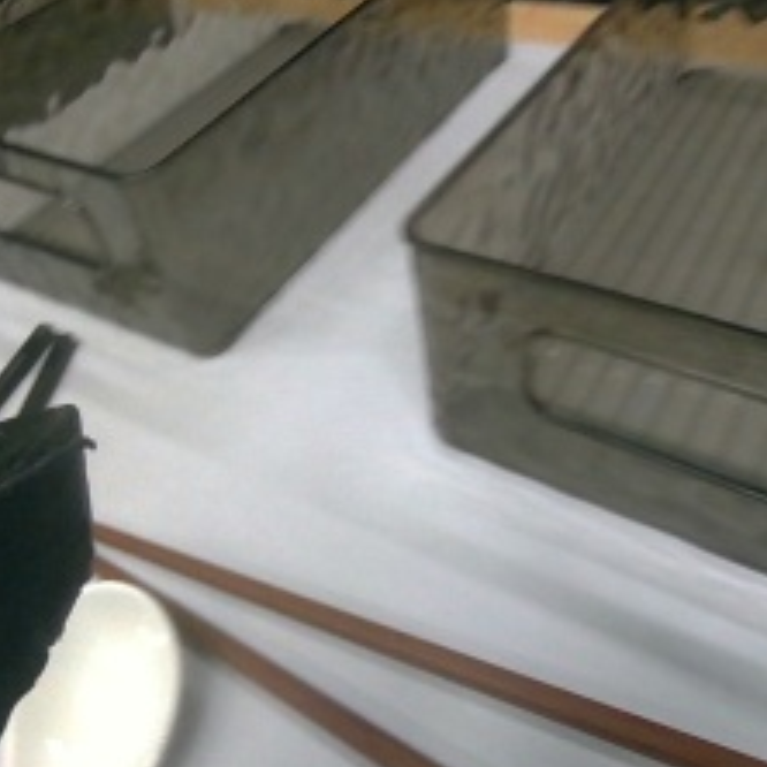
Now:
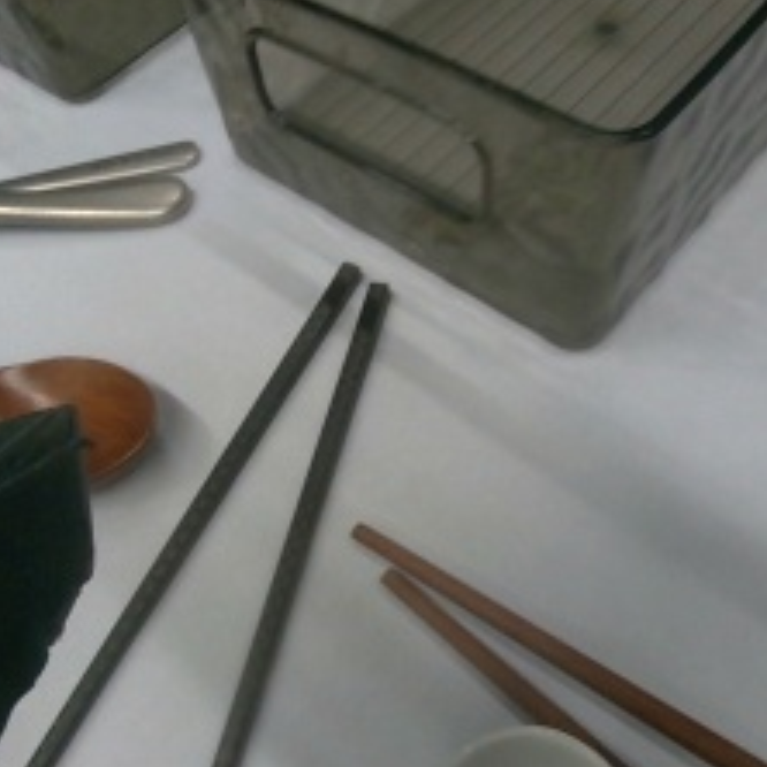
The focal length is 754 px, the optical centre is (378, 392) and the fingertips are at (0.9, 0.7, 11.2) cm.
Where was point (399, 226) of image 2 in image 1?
[86, 293]
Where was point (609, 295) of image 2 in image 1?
[219, 307]
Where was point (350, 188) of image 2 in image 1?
[40, 268]
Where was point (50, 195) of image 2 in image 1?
out of view
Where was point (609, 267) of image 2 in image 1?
[199, 282]
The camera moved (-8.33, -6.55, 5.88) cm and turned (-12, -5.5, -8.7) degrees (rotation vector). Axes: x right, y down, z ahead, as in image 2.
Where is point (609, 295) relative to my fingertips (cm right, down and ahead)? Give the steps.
Same point in image 1: (219, 307)
Lens distortion: small
With the camera's turn undone = (219, 307) rotated by (12, 5.5, 8.7) degrees = (315, 125)
Parallax in x = 315 - 609 = -294 px
Pixels from centre = 315 - 378 = -63 px
Depth = (focal length * move right - pixels from centre * move ahead) / parallax = (754 * (-8.33) - (-63) * 5.88) / (-294) = (-6280.82 - (-370.44)) / (-294) = -5910.38 / (-294) = 20.1 cm
Right of the camera = (x - centre x) * depth / focal length = (609 - 378) * 20.1 / 754 = 6.2 cm
Down from the camera = (y - centre y) * depth / focal length = (295 - 392) * 20.1 / 754 = -2.6 cm
Offset = (right, down, depth) - fingertips = (6.2, -2.6, 20.1) - (0.9, 0.7, 11.2) = (5.3, -3.3, 8.9) cm
Would closing now pinch that exact spot? no
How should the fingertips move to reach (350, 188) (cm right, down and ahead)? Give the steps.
Same point in image 1: (40, 268)
Lens distortion: small
With the camera's turn undone = (40, 268) rotated by (12, 5.5, 8.7) degrees = (140, 59)
Parallax in x = 140 - 350 = -210 px
Pixels from centre = 140 - 378 = -238 px
Depth = (focal length * move right - pixels from centre * move ahead) / parallax = (754 * (-8.33) - (-238) * 5.88) / (-210) = (-6280.82 - (-1399.44)) / (-210) = -4881.38 / (-210) = 23.2 cm
Right of the camera = (x - centre x) * depth / focal length = (350 - 378) * 23.2 / 754 = -0.9 cm
Down from the camera = (y - centre y) * depth / focal length = (188 - 392) * 23.2 / 754 = -6.3 cm
Offset = (right, down, depth) - fingertips = (-0.9, -6.3, 23.2) - (0.9, 0.7, 11.2) = (-1.8, -7.0, 12.0) cm
Would closing now pinch that exact spot? no
